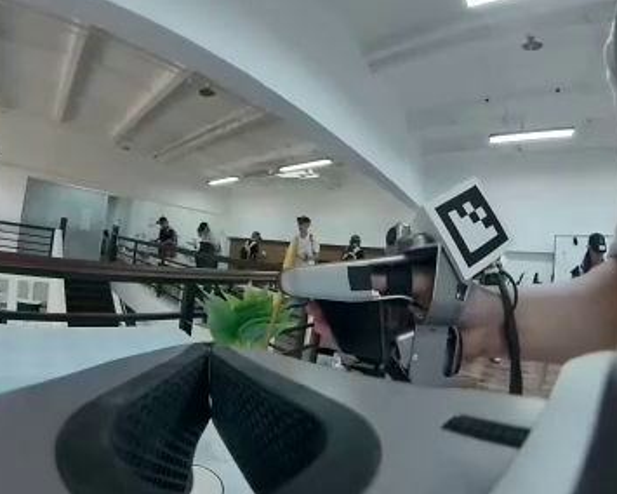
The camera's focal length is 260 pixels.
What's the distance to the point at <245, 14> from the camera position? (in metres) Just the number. 1.36
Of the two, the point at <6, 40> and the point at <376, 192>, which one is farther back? point at <376, 192>
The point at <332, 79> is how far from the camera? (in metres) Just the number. 2.28
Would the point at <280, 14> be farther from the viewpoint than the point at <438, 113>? no
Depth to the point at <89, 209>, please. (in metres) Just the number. 4.90
